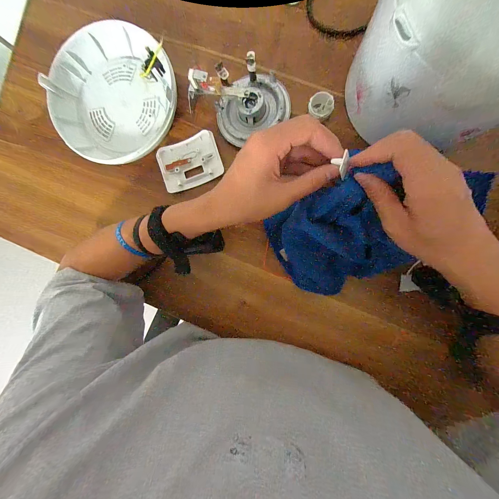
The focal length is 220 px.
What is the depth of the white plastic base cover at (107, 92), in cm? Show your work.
Opposite edges: (107, 19), (107, 164)
Real span ≈ 23.2 cm
Apparent span = 164 - 19 = 145 px
Distance from the camera = focal length · real span / apparent span = 220 · 23.2 / 145 = 35.2 cm
